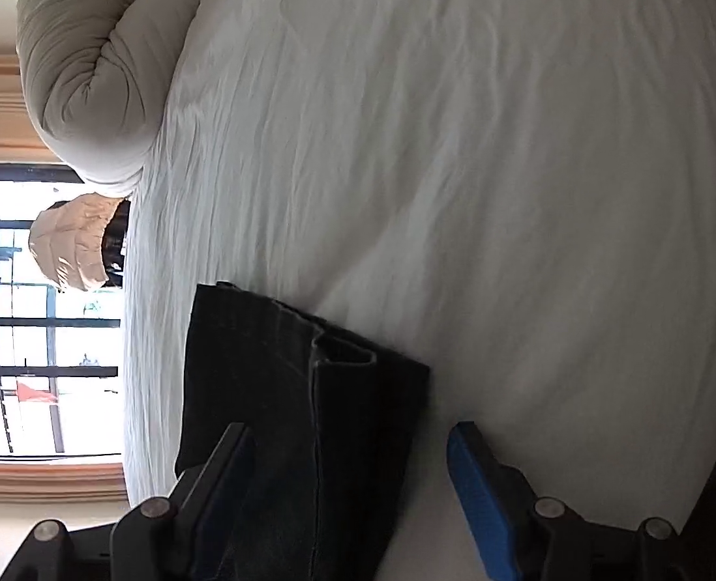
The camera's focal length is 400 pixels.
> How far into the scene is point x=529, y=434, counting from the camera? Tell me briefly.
10.1 cm, roughly.
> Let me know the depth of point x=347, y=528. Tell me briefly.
It's about 13.7 cm away.
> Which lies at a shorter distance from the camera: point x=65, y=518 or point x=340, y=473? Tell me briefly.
Point x=340, y=473.
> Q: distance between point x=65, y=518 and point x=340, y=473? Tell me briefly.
They're about 278.7 cm apart.
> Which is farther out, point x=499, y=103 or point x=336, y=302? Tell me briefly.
Point x=336, y=302 is the farther one.
